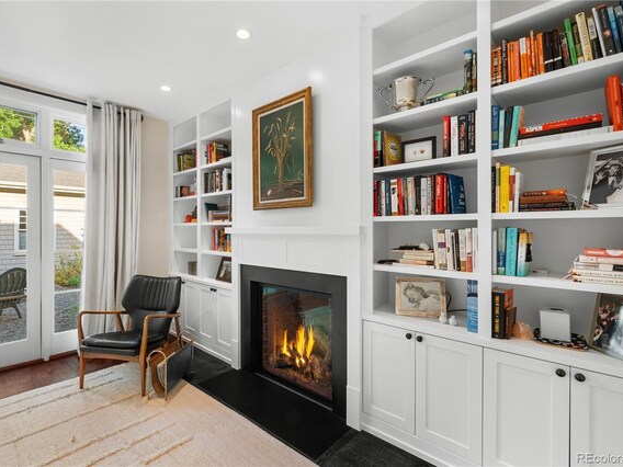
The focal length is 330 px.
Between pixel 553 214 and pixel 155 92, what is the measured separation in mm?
3450

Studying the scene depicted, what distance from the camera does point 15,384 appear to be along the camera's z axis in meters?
2.73

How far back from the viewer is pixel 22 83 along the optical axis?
9.90 ft

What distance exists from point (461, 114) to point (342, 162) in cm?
78

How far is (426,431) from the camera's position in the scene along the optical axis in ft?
6.43

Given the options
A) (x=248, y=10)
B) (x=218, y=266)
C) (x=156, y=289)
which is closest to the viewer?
(x=248, y=10)

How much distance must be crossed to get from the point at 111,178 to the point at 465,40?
347 centimetres

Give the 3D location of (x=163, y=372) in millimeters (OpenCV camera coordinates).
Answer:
(-1163, 1090, 2525)

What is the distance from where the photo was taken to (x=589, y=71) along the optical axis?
1554mm

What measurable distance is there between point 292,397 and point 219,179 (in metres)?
2.24

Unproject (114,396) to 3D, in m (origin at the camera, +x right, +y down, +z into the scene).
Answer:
(-1.57, 1.30, 2.54)

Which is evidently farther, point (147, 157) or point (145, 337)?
point (147, 157)

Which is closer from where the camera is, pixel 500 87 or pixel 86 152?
pixel 500 87

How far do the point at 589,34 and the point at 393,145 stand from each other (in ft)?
3.41

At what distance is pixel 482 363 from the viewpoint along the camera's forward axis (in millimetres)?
1772

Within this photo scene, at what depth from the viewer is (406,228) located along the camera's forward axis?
2.38 m

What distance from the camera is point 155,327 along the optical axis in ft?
9.93

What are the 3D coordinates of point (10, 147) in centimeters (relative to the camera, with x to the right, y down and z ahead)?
(-290, -83, 302)

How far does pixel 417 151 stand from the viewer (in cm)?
214

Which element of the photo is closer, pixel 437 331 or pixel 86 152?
pixel 437 331

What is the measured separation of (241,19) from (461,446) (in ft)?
9.49

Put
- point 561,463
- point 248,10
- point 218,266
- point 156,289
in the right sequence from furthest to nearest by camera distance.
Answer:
point 218,266
point 156,289
point 248,10
point 561,463

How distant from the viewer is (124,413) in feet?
7.60
